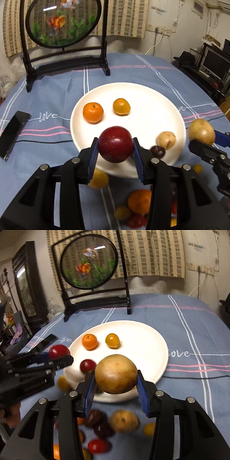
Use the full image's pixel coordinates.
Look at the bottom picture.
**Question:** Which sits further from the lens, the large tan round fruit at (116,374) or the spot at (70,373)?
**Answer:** The spot at (70,373).

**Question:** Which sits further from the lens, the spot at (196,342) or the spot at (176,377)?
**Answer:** The spot at (196,342).

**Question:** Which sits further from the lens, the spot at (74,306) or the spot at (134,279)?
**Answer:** The spot at (134,279).

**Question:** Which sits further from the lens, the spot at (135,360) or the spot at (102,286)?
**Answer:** The spot at (102,286).

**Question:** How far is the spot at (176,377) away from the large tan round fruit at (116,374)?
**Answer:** 167 mm.

